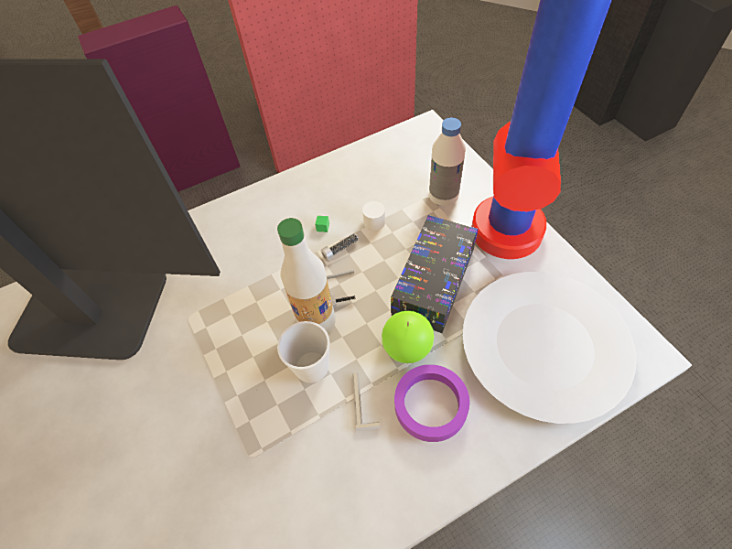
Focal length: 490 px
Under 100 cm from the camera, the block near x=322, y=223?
yes
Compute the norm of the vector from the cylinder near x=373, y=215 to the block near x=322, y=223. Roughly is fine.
Approximately 9 cm.
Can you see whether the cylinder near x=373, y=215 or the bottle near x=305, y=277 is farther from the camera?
The farther one is the cylinder.
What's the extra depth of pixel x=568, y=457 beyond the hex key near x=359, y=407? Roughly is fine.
Estimated 74 cm.
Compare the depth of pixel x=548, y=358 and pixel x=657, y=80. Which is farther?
Farther: pixel x=657, y=80
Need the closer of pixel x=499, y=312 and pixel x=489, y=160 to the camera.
Looks like pixel x=499, y=312.
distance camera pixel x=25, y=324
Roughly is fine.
Its depth is about 79 cm.
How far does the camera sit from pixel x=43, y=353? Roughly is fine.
Pixel x=43, y=353 sits about 76 cm away.
